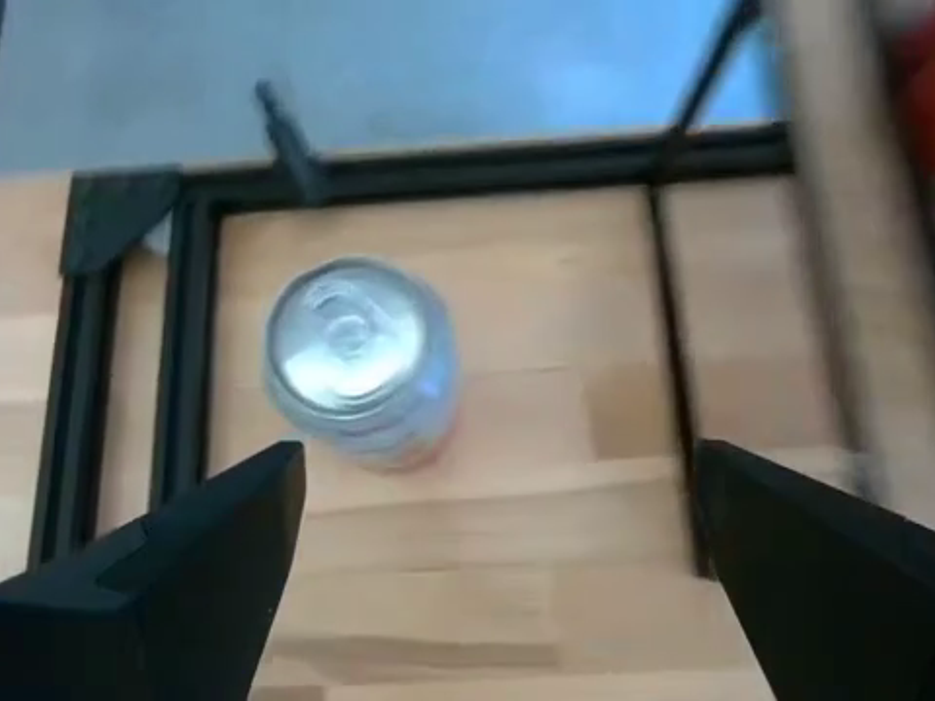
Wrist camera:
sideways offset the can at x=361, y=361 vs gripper Left: 0.034 m
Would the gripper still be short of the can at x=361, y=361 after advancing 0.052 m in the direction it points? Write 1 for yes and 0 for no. 1
